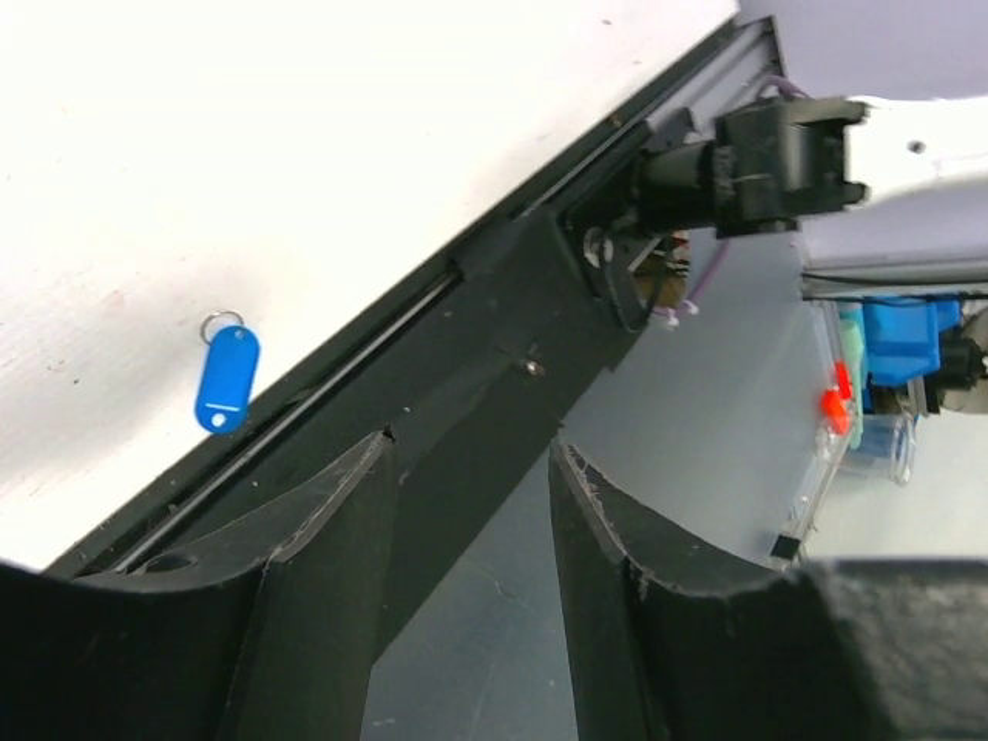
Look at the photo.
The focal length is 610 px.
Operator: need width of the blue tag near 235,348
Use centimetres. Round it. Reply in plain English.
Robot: To grasp the blue tag near 235,348, the gripper must open about 2 centimetres.
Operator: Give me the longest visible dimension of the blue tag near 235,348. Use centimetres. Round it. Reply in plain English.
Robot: The true length of the blue tag near 235,348, not its pixel size, is 5 centimetres.
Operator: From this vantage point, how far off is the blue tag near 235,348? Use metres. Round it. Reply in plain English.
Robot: From the viewpoint of this photo, the blue tag near 235,348 is 0.27 metres away.
